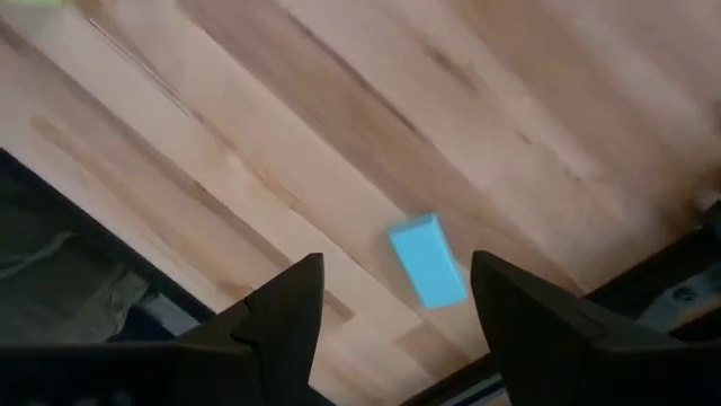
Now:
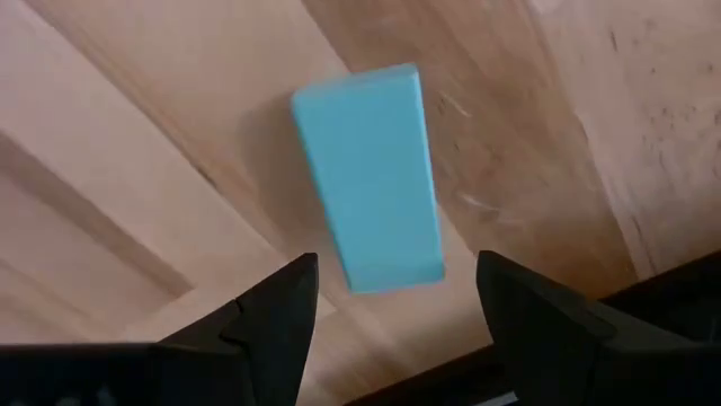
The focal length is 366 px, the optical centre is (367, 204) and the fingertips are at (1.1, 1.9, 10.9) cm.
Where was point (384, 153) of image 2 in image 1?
[427, 248]
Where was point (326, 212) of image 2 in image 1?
[407, 272]
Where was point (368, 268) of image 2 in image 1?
[430, 295]
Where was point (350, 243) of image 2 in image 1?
[420, 283]
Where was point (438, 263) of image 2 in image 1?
[462, 293]
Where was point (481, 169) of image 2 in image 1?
[475, 245]
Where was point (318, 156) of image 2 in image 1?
[401, 251]
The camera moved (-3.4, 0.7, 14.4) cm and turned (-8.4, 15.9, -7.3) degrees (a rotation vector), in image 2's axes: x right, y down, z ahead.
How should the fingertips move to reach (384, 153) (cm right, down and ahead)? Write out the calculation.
In image 1: (427, 248)
Lens distortion: small
With the camera's turn undone = (427, 248) rotated by (8.4, -15.9, 7.3) degrees = (322, 195)
Disparity in x = 322 - 384 = -62 px
Pixels from centre = 322 - 367 = -45 px
Depth = (focal length × move right - pixels from centre × move ahead) / disparity = (366 × (-3.4) - (-45) × 14.4) / (-62) = (-1244.4 - (-648)) / (-62) = -596.4 / (-62) = 9.6 cm
Right of the camera = (x - centre x) × depth / focal length = (384 - 367) × 9.6 / 366 = 0.4 cm
Down from the camera = (y - centre y) × depth / focal length = (153 - 204) × 9.6 / 366 = -1.3 cm
Offset = (right, down, depth) - fingertips = (0.4, -1.3, 9.6) - (1.1, 1.9, 10.9) = (-0.7, -3.2, -1.3) cm
Is that point where the fingertips would close? no
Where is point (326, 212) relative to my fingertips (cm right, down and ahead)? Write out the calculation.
In image 1: (407, 272)
Lens distortion: small
With the camera's turn undone = (407, 272) rotated by (8.4, -15.9, 7.3) degrees = (299, 216)
Disparity in x = 299 - 326 = -27 px
Pixels from centre = 299 - 367 = -68 px
Depth = (focal length × move right - pixels from centre × move ahead) / disparity = (366 × (-3.4) - (-68) × 14.4) / (-27) = (-1244.4 - (-979.2)) / (-27) = -265.2 / (-27) = 9.8 cm
Right of the camera = (x - centre x) × depth / focal length = (326 - 367) × 9.8 / 366 = -1.1 cm
Down from the camera = (y - centre y) × depth / focal length = (212 - 204) × 9.8 / 366 = 0.2 cm
Offset = (right, down, depth) - fingertips = (-1.1, 0.2, 9.8) - (1.1, 1.9, 10.9) = (-2.2, -1.7, -1.1) cm
Is that point where the fingertips would close? no
